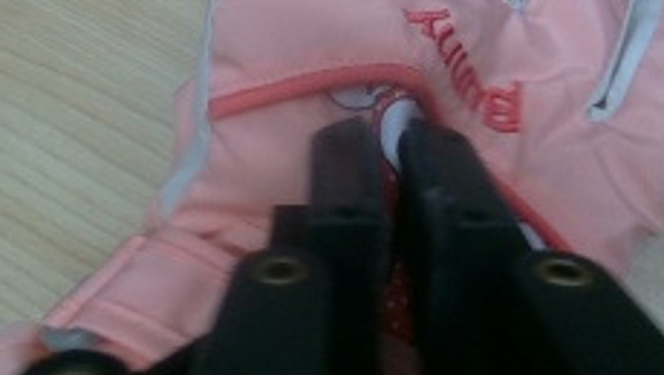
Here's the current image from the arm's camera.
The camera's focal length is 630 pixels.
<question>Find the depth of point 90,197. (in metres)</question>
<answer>0.190 metres</answer>
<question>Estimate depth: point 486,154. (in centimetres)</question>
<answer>11.8 centimetres</answer>
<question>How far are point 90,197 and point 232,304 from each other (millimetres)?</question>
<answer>139 millimetres</answer>
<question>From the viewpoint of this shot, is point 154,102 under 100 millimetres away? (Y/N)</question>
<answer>N</answer>
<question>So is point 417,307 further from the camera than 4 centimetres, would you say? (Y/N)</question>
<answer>Y</answer>
